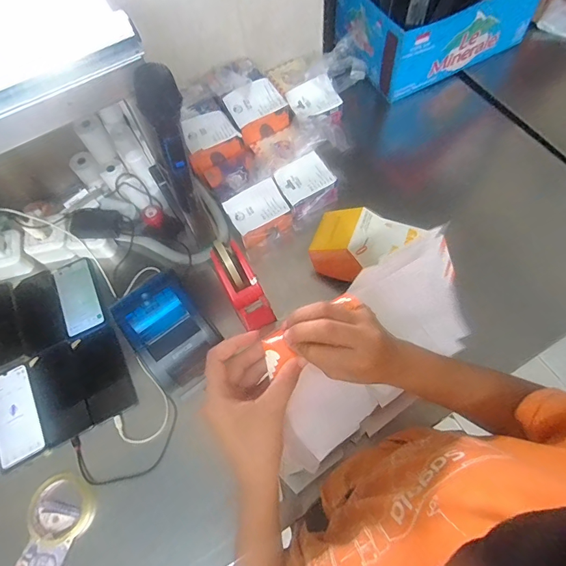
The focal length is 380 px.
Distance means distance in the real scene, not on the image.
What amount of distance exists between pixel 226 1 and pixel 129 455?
82.7 centimetres

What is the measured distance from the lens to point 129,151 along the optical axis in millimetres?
720

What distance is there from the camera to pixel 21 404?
2.172ft

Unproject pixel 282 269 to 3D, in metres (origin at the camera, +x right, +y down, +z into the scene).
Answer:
(-0.002, -0.026, 0.747)

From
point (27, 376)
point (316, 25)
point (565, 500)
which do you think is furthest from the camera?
point (316, 25)

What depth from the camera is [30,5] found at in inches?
24.27

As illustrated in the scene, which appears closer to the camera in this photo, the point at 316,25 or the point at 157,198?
the point at 157,198

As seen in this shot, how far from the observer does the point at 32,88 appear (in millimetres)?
419

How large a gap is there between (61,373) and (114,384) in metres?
0.101

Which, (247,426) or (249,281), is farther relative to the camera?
(249,281)

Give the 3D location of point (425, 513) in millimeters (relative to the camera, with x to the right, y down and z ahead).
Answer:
(104, 169, 280)

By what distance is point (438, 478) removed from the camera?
0.297 metres

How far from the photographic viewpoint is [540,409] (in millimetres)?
361

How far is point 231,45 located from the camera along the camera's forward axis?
2.577 ft

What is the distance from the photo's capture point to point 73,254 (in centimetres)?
78.1

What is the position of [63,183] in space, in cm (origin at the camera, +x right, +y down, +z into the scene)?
(-50.6, -22.9, 88.3)

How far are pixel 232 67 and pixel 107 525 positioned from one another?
849 millimetres

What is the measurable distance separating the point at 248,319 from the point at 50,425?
37.8cm

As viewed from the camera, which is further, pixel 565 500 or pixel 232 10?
pixel 232 10

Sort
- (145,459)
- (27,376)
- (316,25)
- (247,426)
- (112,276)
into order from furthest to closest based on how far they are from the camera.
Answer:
(316,25) > (112,276) > (27,376) > (145,459) > (247,426)

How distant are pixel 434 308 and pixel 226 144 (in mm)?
524

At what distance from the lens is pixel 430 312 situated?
52.5cm

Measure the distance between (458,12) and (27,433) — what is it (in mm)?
1089
